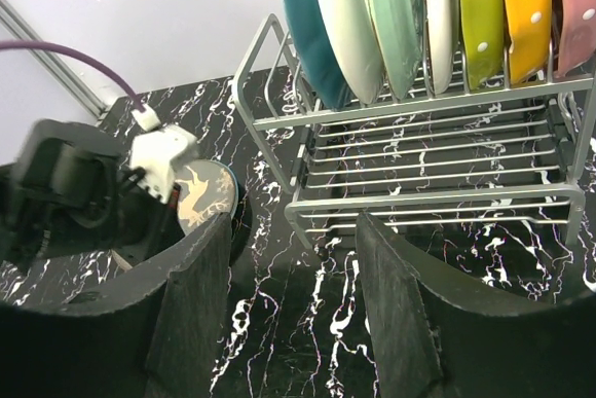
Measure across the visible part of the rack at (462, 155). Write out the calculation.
Actual span ≈ 30.5 cm
Edges: (249, 130), (590, 138)
Span in the image = √((590 - 249)² + (138 - 130)²) = 341 px
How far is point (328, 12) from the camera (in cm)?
27.5
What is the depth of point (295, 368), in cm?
43.9
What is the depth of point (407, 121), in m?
0.612
